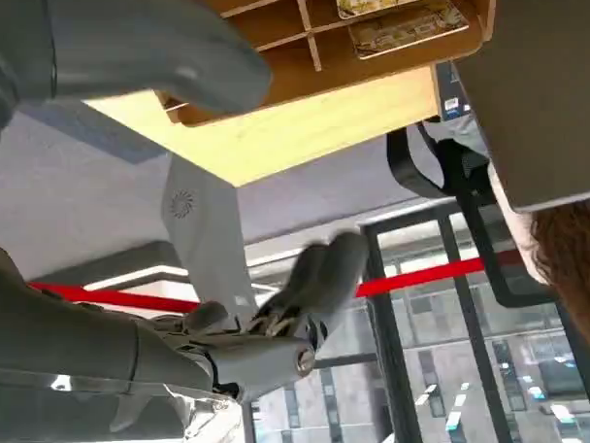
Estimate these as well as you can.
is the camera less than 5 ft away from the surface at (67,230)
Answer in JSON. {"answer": false}
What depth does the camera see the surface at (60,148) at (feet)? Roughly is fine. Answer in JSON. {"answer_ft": 6}
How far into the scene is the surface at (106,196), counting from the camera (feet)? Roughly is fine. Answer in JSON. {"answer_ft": 8}
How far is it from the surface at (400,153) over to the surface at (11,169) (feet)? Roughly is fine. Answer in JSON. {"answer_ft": 6}
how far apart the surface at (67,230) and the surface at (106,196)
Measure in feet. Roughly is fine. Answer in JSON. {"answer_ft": 2}
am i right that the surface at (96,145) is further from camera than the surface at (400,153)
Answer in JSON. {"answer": true}
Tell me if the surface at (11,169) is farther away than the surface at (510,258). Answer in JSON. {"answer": true}
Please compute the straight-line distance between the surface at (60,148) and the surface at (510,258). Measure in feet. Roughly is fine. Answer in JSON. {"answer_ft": 6}
